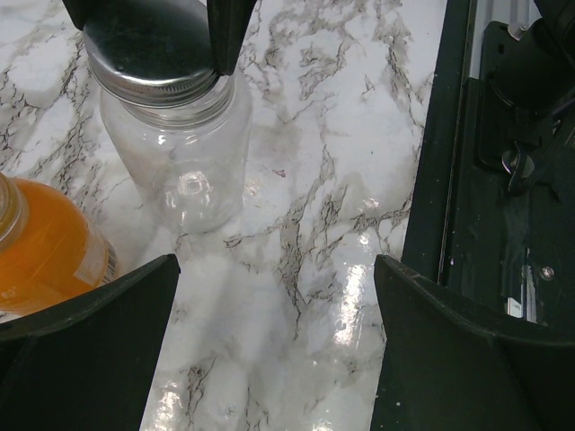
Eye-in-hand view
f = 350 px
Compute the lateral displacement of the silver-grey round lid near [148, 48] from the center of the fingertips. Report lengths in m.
left: 0.047 m
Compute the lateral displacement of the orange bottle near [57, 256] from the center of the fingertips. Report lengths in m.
left: 0.103 m
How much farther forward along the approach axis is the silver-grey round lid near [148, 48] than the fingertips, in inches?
2.1 in
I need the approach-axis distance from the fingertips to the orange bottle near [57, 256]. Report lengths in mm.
11 mm
